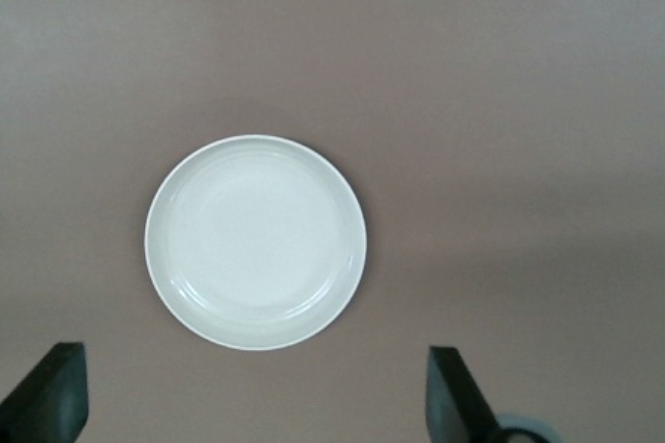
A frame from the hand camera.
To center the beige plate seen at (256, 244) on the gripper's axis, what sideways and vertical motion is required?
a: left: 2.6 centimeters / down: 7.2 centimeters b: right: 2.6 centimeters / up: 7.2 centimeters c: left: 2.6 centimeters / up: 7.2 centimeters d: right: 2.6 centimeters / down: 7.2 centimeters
a
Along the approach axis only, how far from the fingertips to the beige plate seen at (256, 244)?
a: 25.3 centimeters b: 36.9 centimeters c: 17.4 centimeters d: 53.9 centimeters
b
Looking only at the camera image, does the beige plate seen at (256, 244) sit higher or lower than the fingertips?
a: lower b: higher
b
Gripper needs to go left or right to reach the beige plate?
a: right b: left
b
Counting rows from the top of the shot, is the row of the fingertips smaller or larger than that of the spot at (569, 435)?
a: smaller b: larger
a
